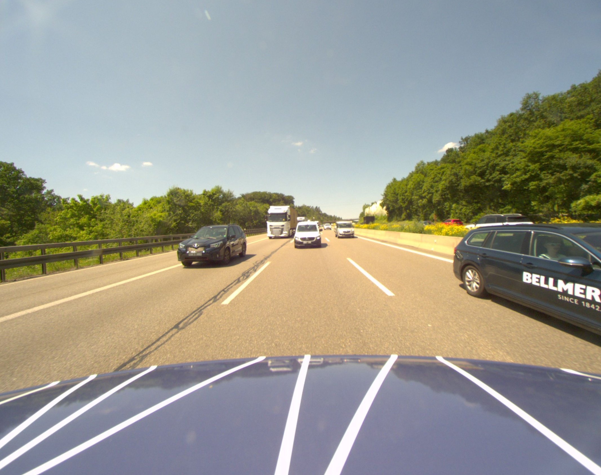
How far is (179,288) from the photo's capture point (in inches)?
293

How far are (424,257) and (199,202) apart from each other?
3169cm

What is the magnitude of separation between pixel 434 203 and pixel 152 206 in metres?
61.3

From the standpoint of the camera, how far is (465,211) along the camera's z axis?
1792 inches

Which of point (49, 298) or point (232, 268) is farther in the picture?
point (232, 268)

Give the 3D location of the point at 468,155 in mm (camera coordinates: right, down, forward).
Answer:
(28266, -13822, 41686)

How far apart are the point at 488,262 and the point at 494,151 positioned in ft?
143

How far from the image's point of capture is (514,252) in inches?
163

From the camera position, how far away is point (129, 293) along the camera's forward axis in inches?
279

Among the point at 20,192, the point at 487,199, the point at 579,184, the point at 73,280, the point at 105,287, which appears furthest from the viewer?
the point at 20,192

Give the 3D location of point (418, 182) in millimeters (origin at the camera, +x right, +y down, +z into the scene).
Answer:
(29879, -13969, 63336)

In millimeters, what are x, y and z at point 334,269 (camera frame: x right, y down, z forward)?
(1266, 1168, 9473)

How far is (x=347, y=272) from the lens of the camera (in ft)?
28.8

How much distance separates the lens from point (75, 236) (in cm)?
2524

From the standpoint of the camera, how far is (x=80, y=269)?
1193 cm

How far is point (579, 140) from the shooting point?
91.9 feet

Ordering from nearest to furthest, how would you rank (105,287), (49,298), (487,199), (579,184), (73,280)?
(49,298)
(105,287)
(73,280)
(579,184)
(487,199)

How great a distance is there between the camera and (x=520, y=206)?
33249 mm

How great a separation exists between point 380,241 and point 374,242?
1501mm

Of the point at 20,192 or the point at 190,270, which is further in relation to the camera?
the point at 20,192

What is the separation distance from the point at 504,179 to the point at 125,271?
43291 millimetres

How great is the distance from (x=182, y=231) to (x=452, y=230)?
35689 millimetres

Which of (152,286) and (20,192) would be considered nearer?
(152,286)
